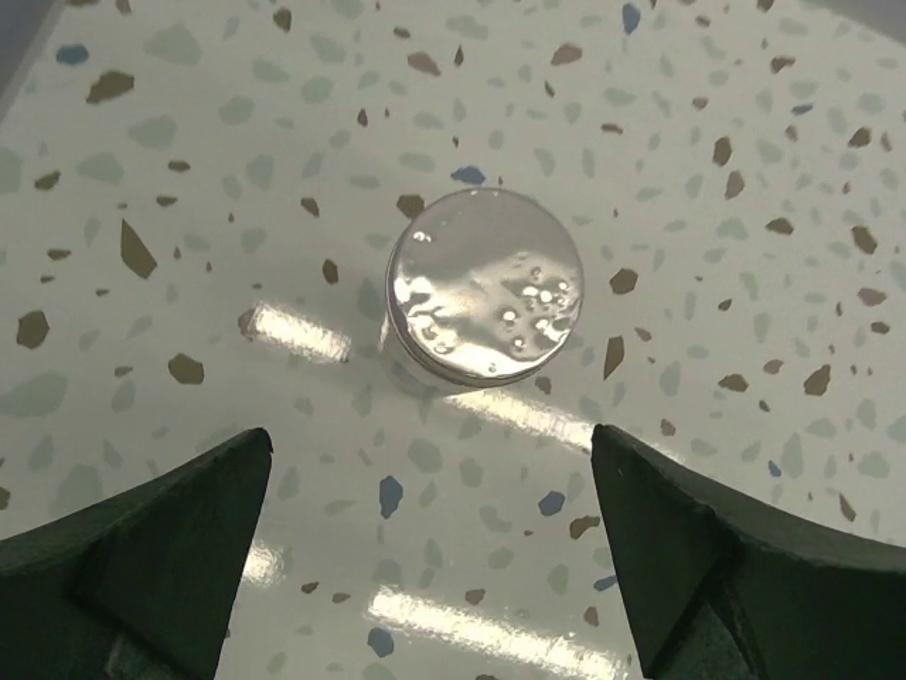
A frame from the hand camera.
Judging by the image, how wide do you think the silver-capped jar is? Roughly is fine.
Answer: About 2 inches
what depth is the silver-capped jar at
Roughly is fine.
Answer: About 6 inches
